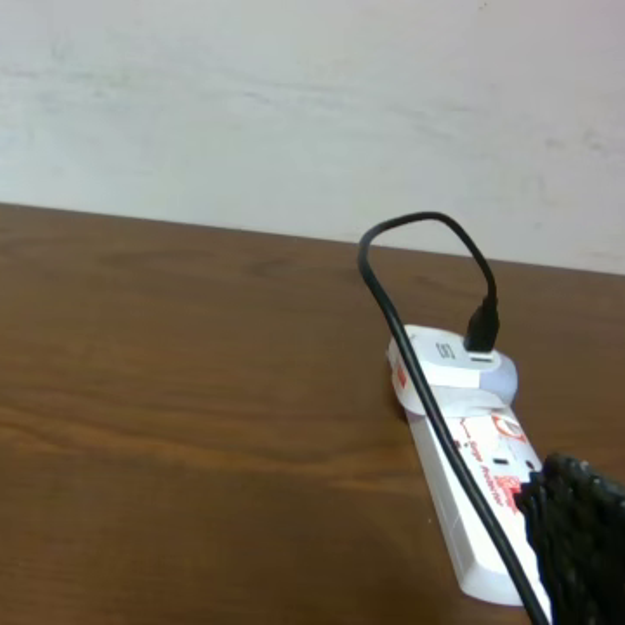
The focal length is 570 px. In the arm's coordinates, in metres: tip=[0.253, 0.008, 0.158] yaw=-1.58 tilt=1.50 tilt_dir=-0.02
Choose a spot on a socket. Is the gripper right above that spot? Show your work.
Socket: at (506, 493)
Spot straight below the gripper: below the picture
Error right in the picture ≈ 0.153 m
Error up in the picture ≈ 0.146 m
Picture right, in the arm's axes = (cos(yaw), sin(yaw)) = (cos(-1.58), sin(-1.58)) = (-0.009, -1.000)
Picture up, in the arm's axes = (-sin(yaw), cos(yaw)) = (1.000, -0.009)
Move = error right · picture right + error up · picture up = 0.153 · (-0.009, -1.000) + 0.146 · (1.000, -0.009) = (0.145, -0.154) m
Goal = tip + move = (0.253, 0.008) + (0.145, -0.154) = (0.398, -0.146) m
Distance to move = √(0.145² + (-0.154)²) = 0.212 m
Lined up (within 0.02 m)? 0.212 ≥ 0.02, so no
